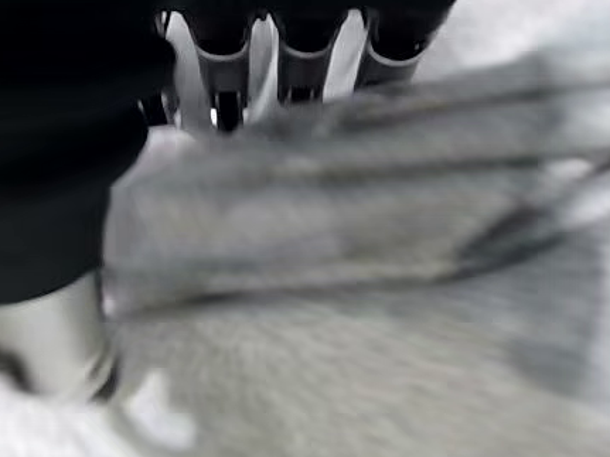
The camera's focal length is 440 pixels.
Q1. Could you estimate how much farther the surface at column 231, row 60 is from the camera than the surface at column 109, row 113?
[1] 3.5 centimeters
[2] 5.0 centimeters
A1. [2] 5.0 centimeters

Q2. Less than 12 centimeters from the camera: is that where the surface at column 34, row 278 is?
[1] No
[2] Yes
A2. [2] Yes

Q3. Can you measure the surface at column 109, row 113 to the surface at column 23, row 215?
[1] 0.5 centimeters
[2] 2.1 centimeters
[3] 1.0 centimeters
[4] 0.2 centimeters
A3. [2] 2.1 centimeters

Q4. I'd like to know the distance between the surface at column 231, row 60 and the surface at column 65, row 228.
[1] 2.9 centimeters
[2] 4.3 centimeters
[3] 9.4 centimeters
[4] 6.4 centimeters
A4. [4] 6.4 centimeters

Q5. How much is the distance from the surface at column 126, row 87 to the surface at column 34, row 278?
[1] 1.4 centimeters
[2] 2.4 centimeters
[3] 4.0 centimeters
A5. [3] 4.0 centimeters

